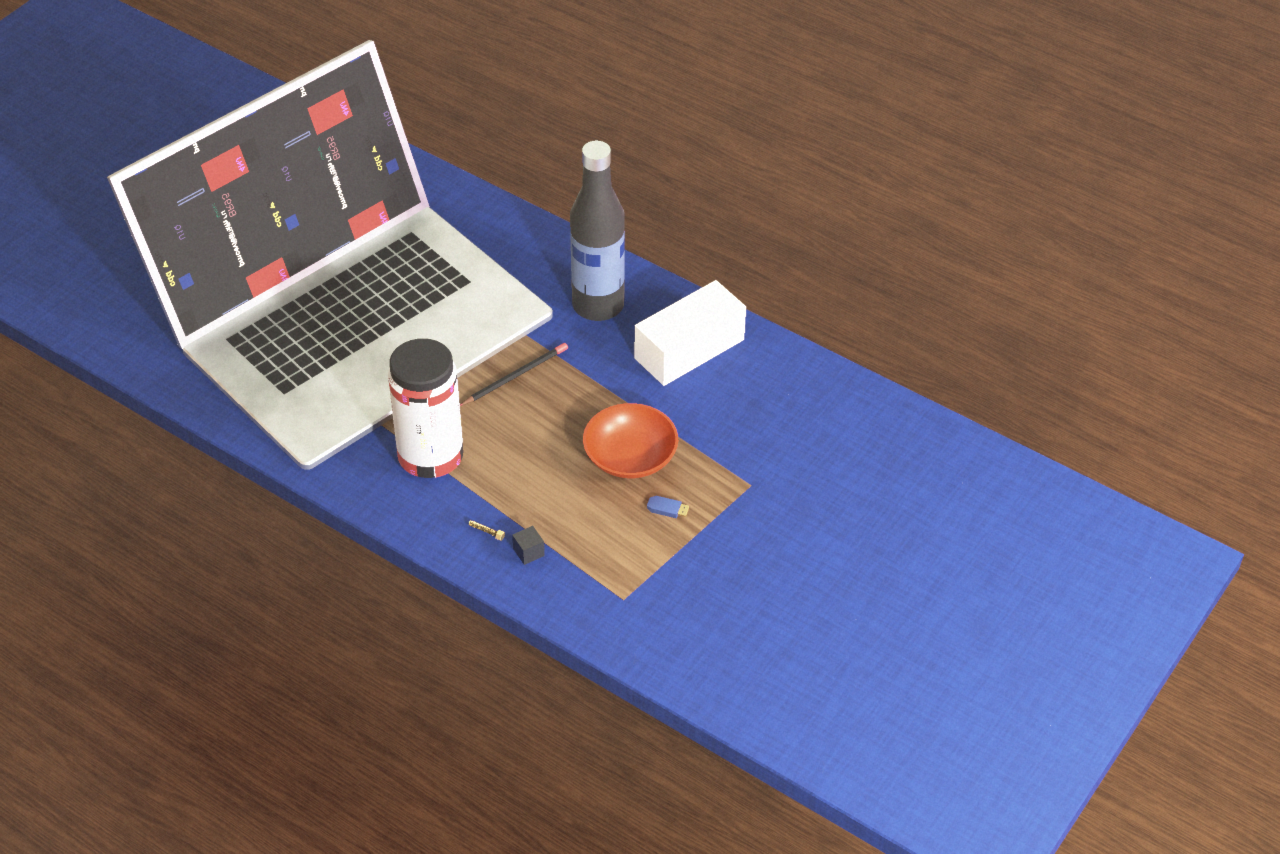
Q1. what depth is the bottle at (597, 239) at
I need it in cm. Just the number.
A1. 235

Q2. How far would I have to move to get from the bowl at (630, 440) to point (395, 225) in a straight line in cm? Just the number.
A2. 43

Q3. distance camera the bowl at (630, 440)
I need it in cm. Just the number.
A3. 232

